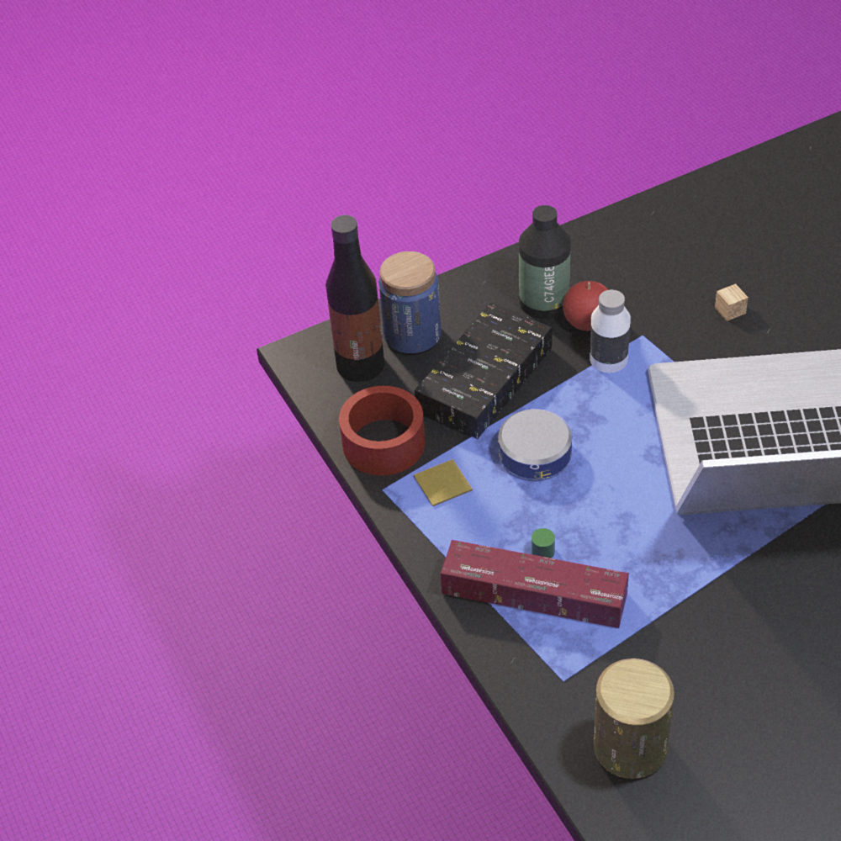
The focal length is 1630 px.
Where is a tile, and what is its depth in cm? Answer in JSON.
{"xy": [442, 483], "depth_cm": 187.9}
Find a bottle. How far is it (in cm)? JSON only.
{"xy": [610, 333], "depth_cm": 193.3}
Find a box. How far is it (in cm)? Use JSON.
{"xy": [483, 369], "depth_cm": 194.6}
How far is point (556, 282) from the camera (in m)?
2.009
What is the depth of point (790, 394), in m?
1.929
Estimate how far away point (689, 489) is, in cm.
172.6
